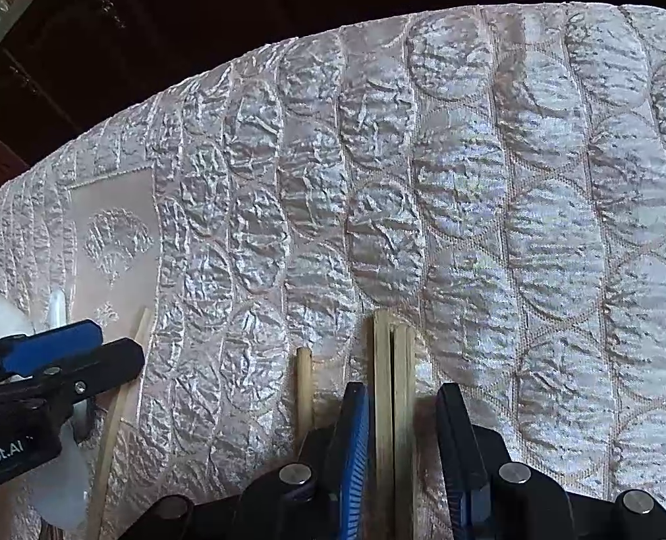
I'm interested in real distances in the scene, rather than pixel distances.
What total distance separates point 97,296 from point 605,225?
0.258 m

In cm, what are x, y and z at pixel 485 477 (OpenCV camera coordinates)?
(3.0, 4.3, 7.1)

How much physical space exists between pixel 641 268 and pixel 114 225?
255mm

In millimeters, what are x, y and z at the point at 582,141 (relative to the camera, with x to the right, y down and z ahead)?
(79, -43, 109)

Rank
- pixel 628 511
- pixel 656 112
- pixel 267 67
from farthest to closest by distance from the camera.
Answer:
pixel 267 67 → pixel 656 112 → pixel 628 511

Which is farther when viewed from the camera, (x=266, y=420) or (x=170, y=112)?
(x=170, y=112)

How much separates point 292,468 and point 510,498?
0.046 meters

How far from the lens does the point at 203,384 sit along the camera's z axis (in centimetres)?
16.1

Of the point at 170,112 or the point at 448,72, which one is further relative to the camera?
the point at 170,112

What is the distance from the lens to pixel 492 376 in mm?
114

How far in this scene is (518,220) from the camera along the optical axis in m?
0.120

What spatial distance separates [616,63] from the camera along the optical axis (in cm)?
10.2

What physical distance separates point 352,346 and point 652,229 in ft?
0.355

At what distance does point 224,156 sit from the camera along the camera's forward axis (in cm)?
17.3

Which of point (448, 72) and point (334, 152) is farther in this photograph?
point (334, 152)

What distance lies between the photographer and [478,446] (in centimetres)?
8.3

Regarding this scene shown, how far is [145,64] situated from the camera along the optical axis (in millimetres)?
792

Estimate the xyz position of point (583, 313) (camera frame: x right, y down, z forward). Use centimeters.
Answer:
(7.5, 1.3, 10.5)

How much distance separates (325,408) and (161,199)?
5.26 inches

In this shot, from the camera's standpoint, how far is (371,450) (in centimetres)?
11.8

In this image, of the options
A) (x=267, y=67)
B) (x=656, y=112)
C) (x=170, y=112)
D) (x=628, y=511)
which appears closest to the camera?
(x=628, y=511)

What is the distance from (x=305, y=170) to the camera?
6.10 inches

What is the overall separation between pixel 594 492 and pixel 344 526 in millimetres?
77
